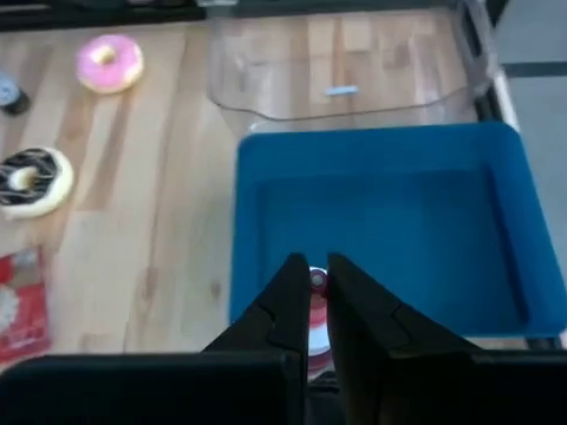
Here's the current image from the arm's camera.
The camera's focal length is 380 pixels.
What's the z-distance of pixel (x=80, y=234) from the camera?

40.7 cm

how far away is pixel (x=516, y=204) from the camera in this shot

34.1 cm

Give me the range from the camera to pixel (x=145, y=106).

46.9 cm

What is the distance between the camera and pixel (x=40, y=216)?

42.0 cm

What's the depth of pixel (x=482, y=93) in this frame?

43.1 cm

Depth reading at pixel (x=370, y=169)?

39.9 cm

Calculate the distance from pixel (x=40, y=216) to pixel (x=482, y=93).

51.2 cm

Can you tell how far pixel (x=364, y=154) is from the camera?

37.7 cm

